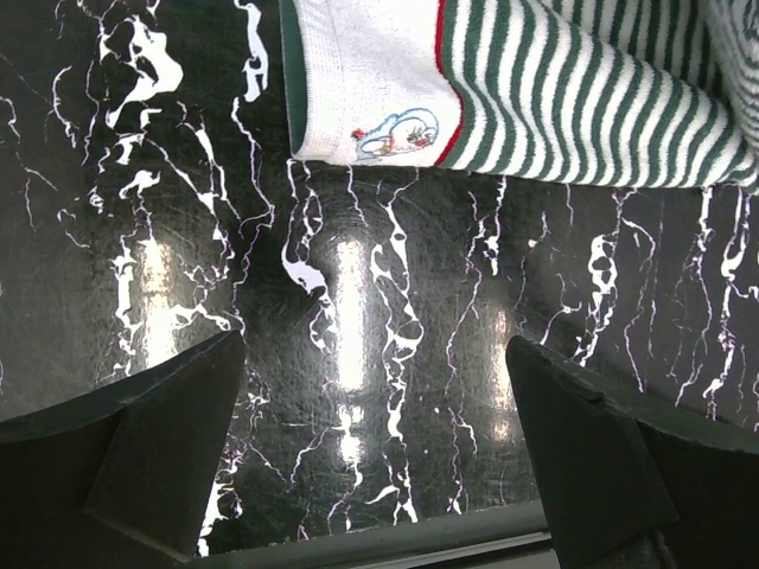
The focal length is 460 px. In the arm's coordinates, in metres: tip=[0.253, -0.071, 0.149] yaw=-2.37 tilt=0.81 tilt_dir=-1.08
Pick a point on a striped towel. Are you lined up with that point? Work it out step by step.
Striped towel: pixel (631, 94)
Going straight down, the gripper lands at: (312, 299)
Gap right in the image ≈ 0.162 m
Gap up in the image ≈ 0.117 m
Image right, in the arm's axes = (cos(yaw), sin(yaw)) = (cos(-2.37), sin(-2.37)) = (-0.717, -0.697)
Image up, in the arm's axes = (-sin(yaw), cos(yaw)) = (0.697, -0.717)
Move = gap right × image right + gap up × image up = 0.162 × (-0.717, -0.697) + 0.117 × (0.697, -0.717) = (-0.035, -0.197) m
Target = tip + move = (0.253, -0.071) + (-0.035, -0.197) = (0.218, -0.268) m
Distance to move = √((-0.035)² + (-0.197)²) = 0.200 m
Lined up (within 0.02 m)? 0.200 ≥ 0.02, so no
